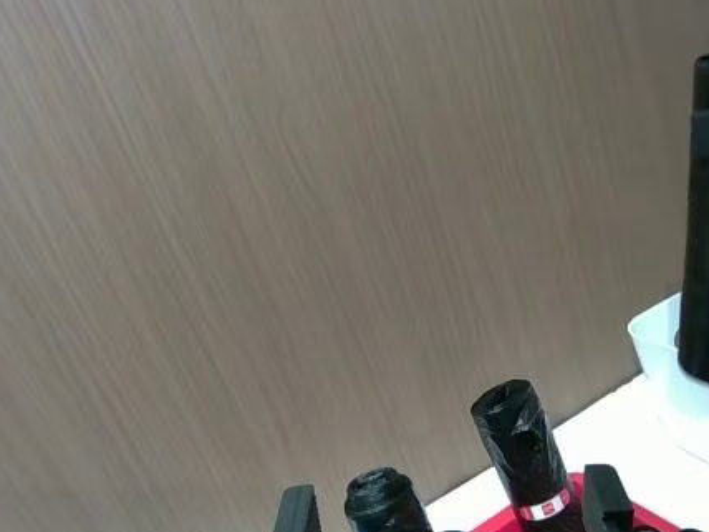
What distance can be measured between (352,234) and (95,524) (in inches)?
11.62

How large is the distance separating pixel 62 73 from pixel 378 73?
233mm

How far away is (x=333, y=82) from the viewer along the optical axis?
533 millimetres

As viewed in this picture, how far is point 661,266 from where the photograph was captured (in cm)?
66.9

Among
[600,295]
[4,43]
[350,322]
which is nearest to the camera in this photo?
[4,43]

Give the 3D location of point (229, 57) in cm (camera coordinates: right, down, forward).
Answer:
(-9.2, -15.7, 50.6)

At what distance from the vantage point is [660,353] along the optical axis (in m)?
0.495

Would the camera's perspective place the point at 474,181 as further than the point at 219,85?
Yes

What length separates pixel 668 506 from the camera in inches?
19.14

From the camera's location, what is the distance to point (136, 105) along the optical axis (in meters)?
0.489

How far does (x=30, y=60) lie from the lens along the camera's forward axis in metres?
0.465

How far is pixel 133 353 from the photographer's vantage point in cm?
50.3

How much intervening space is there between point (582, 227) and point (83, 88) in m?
0.448

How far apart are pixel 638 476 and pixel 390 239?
295 mm

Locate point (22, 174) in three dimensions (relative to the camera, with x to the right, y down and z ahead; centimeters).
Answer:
(-22.4, -6.2, 47.0)

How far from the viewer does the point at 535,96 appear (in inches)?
23.39

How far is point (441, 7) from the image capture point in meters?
0.555

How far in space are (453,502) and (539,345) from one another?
0.564ft

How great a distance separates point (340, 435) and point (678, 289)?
15.83 inches

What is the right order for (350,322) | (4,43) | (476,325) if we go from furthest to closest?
(476,325) > (350,322) > (4,43)

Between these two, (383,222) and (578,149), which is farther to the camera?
(578,149)

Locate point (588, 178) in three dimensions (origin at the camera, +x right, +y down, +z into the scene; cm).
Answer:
(23.0, -8.7, 62.4)

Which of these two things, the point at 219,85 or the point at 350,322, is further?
the point at 350,322
